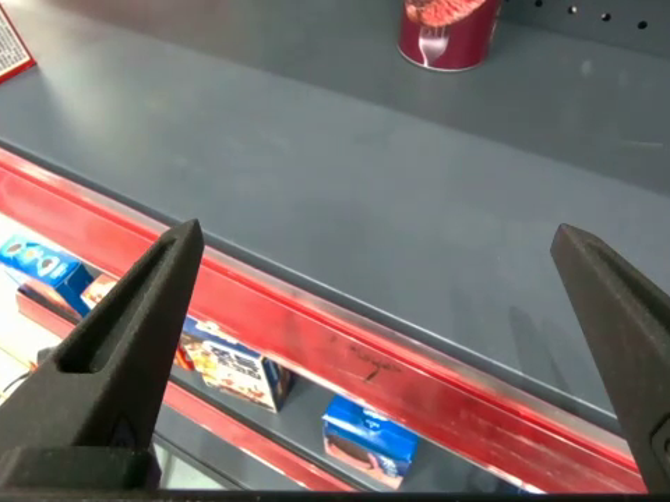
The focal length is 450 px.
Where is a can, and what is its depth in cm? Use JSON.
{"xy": [448, 27], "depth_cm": 32.1}
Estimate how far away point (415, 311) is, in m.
0.235
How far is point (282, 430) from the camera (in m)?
0.532
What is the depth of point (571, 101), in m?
0.341
